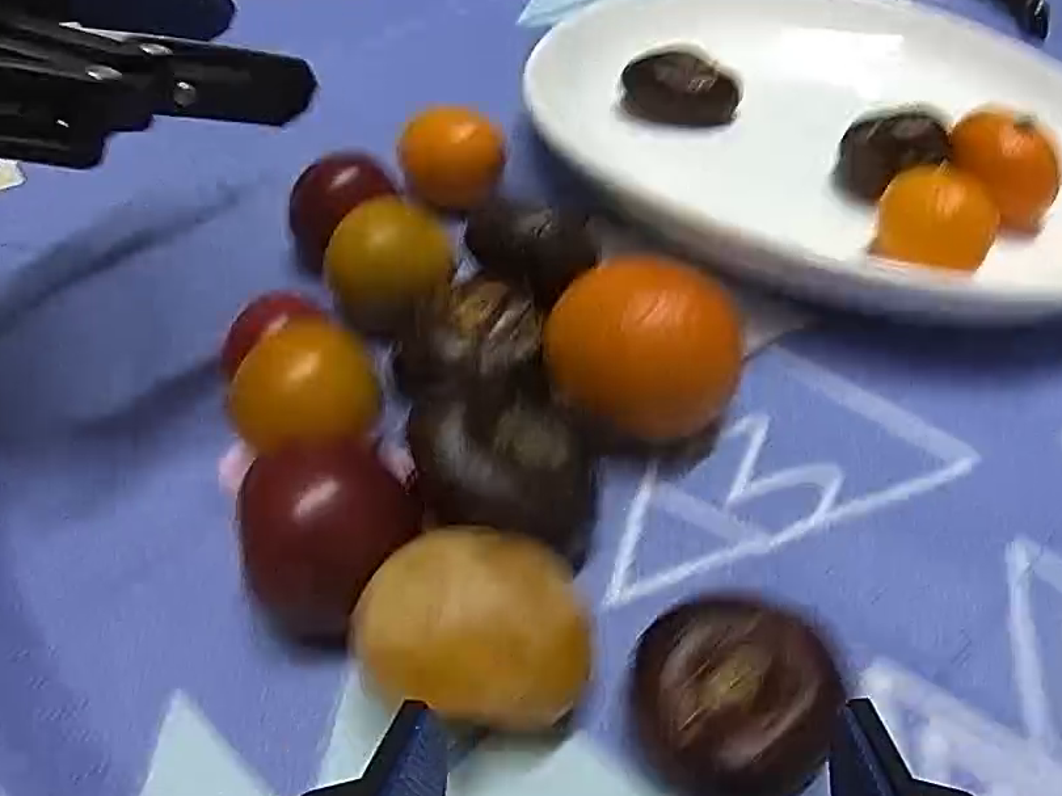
If this photo is mirrored horizontally, which side of the dark red apple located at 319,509 will the larger orange located at 647,342 be on, right or left?
Answer: left
Treated as a south-up map, would the dark red apple lie to the north of the larger orange located at 647,342?
Answer: yes
Moving the center of a region of interest from the larger orange located at 647,342 over to the dark red apple, is the horizontal move to the left or right?
Answer: left
Zoomed in at the bottom of this image and scrolling up, which of the dark red apple or the larger orange located at 647,342 comes into view first?
Answer: the dark red apple
